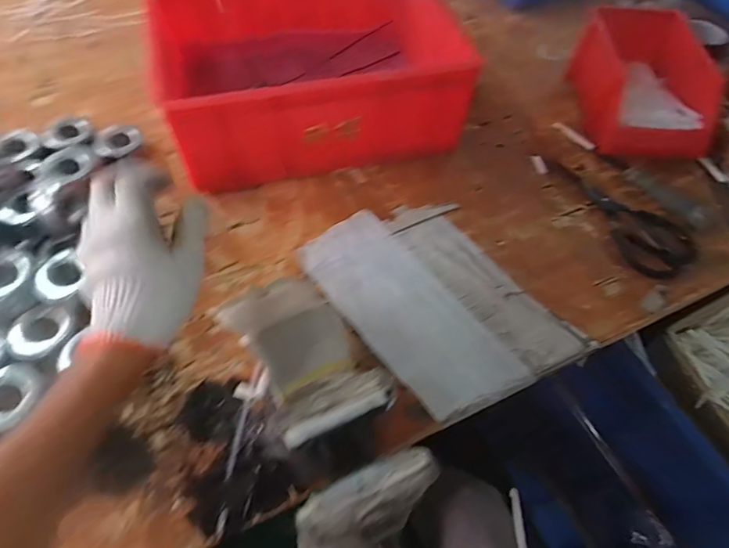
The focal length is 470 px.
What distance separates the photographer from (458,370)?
20.51 inches

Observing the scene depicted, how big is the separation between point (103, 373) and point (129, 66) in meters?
0.64

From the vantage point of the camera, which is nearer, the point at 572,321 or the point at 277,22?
the point at 572,321

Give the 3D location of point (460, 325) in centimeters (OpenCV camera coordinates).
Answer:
(11.3, 6.1, 55.7)

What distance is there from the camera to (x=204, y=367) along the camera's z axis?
0.52 meters

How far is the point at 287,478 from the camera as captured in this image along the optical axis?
455mm

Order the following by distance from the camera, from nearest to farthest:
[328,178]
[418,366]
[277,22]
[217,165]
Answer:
[418,366]
[217,165]
[328,178]
[277,22]

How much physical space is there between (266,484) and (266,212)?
34.2 centimetres

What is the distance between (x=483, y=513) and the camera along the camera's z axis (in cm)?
67.2

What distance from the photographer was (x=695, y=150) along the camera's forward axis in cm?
69.7

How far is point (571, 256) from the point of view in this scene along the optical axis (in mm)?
621

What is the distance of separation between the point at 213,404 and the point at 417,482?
0.24 m

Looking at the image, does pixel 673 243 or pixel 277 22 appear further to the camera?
pixel 277 22

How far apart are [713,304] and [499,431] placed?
65.4 centimetres

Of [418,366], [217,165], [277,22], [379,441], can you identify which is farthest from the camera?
[277,22]

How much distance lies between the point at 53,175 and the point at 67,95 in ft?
0.85

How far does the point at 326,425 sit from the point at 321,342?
0.08 m

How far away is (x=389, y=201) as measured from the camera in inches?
25.72

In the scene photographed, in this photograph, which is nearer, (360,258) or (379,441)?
(379,441)

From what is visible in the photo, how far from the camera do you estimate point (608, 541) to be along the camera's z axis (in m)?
0.93

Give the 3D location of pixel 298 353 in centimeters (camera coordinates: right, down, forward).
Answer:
(-5.8, 6.9, 41.1)

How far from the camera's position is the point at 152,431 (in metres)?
0.47

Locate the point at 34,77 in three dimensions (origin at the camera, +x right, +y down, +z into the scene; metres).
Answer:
(-0.534, -0.316, 0.761)
